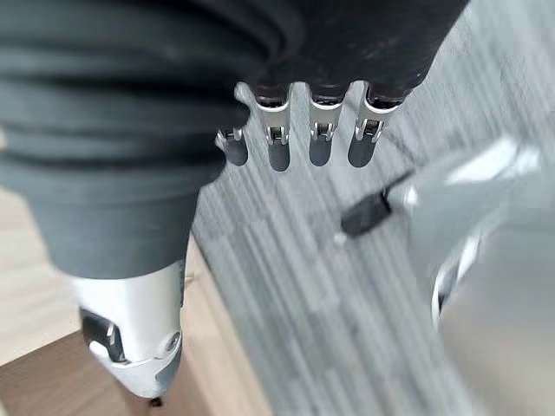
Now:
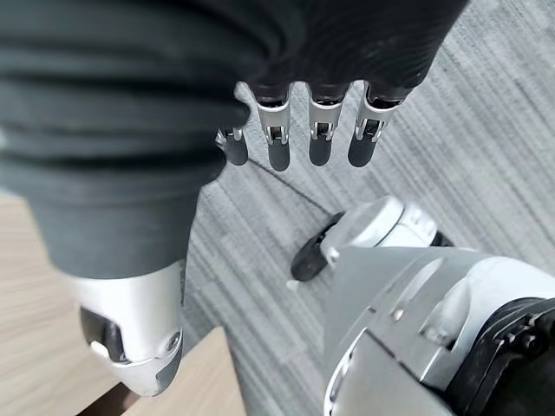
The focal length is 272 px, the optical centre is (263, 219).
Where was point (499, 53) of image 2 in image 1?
out of view
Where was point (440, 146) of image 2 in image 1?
[537, 123]
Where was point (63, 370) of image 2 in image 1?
hidden
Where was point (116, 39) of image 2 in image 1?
on the gripper
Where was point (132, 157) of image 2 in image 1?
on the gripper
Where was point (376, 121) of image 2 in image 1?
on the gripper
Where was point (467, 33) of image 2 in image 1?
out of view
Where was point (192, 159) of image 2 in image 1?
on the gripper
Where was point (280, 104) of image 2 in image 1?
on the gripper
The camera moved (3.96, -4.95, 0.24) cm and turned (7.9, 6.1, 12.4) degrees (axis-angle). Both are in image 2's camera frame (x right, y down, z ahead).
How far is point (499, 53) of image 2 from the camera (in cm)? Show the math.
In image 1: out of view, so can't triangulate
Estimated depth ~ 53.4 cm
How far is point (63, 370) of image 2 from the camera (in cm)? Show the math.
In image 1: hidden, so can't triangulate
Estimated depth ~ 36.2 cm
